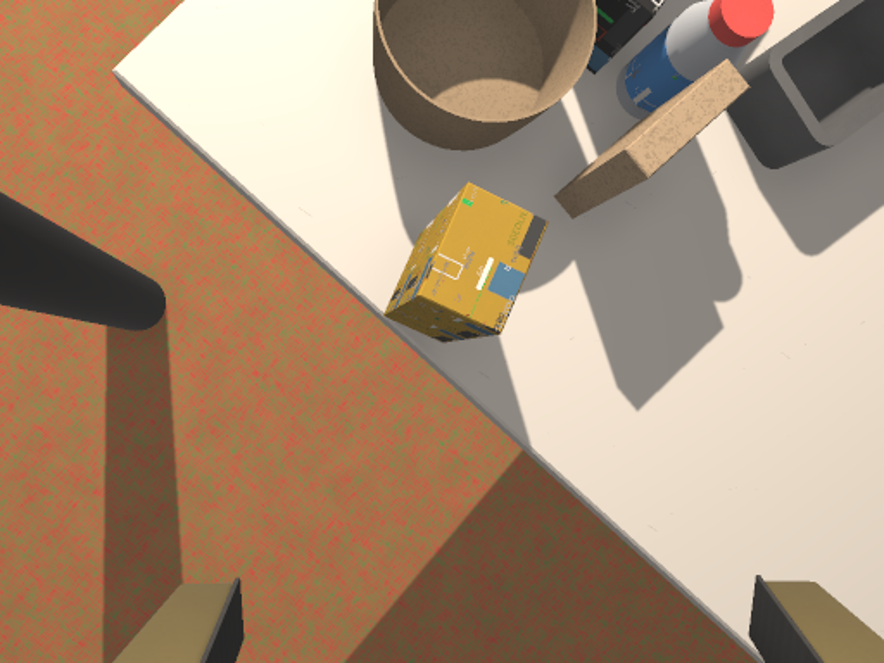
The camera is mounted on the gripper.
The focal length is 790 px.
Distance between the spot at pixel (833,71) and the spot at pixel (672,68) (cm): 16.6 cm
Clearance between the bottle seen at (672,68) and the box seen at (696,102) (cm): 0.4 cm
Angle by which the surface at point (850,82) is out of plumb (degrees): 90 degrees
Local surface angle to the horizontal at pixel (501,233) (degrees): 0 degrees
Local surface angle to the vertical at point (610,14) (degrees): 0 degrees
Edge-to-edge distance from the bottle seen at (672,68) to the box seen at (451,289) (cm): 14.5 cm
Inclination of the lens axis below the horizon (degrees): 79 degrees
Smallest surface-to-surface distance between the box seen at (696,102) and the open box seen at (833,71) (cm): 5.9 cm
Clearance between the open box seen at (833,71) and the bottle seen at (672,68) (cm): 3.2 cm
